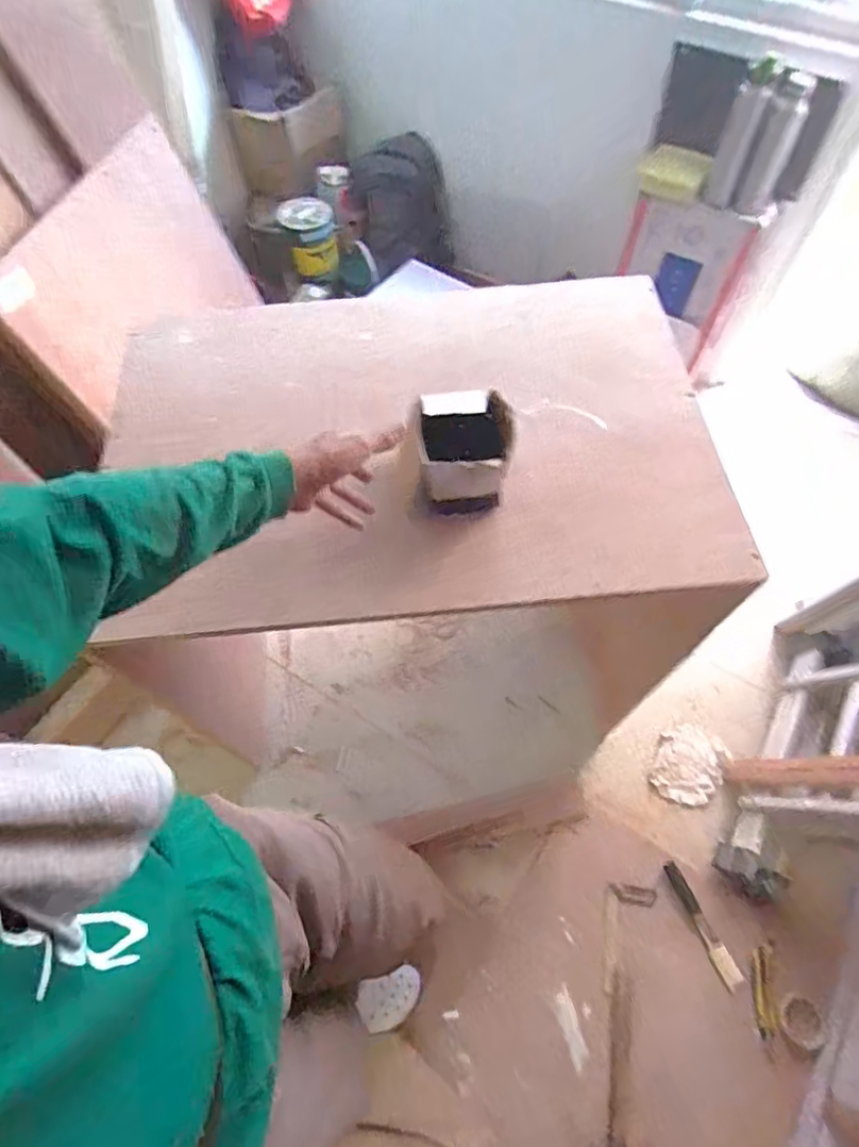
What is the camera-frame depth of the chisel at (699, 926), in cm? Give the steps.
Edge pixels: (664, 864), (739, 989)
Physical span across the view ≈ 30.3 cm
Span in the image = √((739 - 664)² + (989 - 864)²) = 146 px
Focal length ≈ 610 px
Distance from the camera = focal length × physical span / span in the image = 610 × 30.3 / 146 = 126.6 cm
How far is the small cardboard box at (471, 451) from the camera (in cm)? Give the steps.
Edge pixels: (463, 391), (463, 513)
Physical span across the view ≈ 15.7 cm
Span in the image = 513 - 391 = 122 px
Distance from the camera = focal length × physical span / span in the image = 610 × 15.7 / 122 = 78.5 cm
